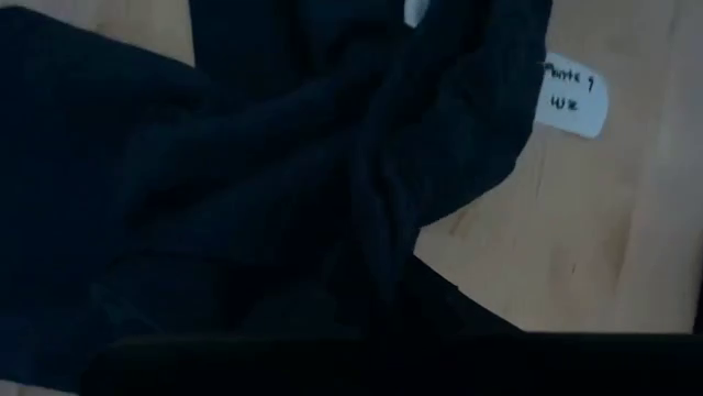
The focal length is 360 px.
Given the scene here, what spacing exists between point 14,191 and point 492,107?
20.0cm

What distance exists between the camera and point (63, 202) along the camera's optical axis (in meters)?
0.140

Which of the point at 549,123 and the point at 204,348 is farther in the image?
the point at 549,123

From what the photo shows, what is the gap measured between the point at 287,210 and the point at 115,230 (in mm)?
69

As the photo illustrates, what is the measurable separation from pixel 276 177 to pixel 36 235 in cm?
9.5

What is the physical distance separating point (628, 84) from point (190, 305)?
24.5cm

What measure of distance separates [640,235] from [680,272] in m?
0.034

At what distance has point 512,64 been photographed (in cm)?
16.7

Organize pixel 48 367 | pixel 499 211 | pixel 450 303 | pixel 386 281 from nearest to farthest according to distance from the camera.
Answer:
pixel 450 303, pixel 386 281, pixel 48 367, pixel 499 211

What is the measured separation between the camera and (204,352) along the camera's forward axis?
1.37 inches

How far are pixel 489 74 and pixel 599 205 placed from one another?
0.096 m

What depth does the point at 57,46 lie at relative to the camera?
139 millimetres

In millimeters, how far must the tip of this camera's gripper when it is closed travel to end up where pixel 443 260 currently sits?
73

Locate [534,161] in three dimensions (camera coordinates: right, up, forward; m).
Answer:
(0.092, 0.021, 0.182)

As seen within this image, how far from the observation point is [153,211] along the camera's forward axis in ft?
0.480

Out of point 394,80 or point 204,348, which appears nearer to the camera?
point 204,348

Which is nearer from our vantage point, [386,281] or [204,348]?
[204,348]

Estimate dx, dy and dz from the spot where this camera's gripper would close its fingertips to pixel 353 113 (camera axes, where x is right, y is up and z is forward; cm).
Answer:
(-1.1, 5.9, 5.1)

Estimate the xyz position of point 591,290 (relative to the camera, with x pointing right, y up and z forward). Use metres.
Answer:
(0.128, -0.048, 0.190)

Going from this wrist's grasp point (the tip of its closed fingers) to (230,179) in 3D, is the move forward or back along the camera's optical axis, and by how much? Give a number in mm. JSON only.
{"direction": "forward", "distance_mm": 43}

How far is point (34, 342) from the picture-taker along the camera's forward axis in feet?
0.448

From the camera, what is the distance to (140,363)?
3.5 centimetres

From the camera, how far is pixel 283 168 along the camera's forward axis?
151 mm

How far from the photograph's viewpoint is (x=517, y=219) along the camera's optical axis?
18.1 centimetres

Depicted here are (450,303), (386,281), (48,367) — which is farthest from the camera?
(48,367)

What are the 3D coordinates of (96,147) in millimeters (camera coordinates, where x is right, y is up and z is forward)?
(-105, 22, 143)

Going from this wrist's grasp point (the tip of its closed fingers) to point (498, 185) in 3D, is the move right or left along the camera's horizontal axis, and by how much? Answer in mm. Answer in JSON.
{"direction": "right", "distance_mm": 62}
